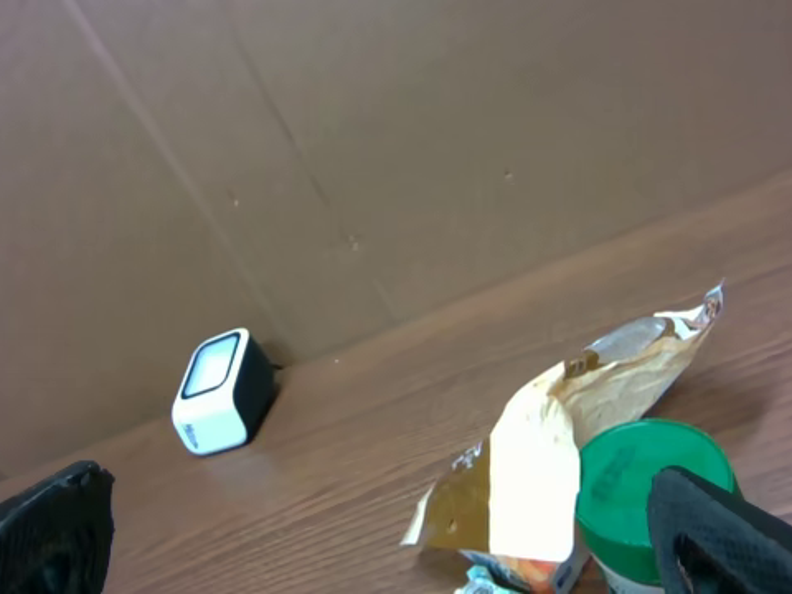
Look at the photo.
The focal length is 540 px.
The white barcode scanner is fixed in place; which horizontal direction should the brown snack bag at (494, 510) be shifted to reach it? Left
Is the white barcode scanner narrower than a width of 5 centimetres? No
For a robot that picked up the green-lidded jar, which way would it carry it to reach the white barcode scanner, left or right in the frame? Left
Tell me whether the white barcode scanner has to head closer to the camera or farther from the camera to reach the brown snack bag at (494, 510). Closer
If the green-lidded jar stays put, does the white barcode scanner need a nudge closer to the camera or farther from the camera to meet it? Closer
